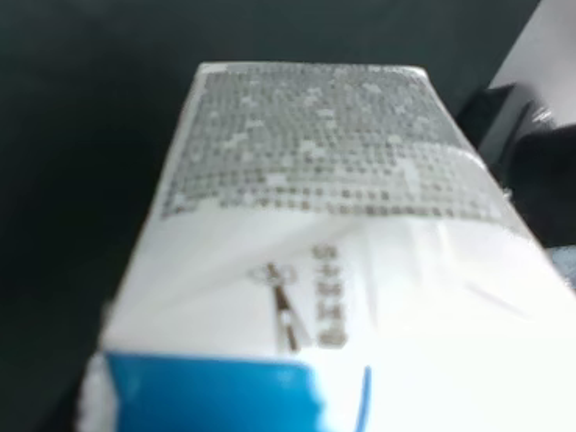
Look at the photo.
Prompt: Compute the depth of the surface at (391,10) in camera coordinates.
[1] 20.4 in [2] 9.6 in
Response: [1] 20.4 in

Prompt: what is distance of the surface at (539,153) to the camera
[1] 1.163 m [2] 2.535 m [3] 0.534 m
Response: [3] 0.534 m

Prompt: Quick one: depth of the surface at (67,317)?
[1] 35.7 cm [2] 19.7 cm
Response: [1] 35.7 cm

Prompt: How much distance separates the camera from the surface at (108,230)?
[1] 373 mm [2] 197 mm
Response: [1] 373 mm

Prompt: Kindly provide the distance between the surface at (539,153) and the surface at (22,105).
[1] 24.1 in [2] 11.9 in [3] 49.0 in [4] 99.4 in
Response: [2] 11.9 in

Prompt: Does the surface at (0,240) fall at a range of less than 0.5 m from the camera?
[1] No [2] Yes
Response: [2] Yes

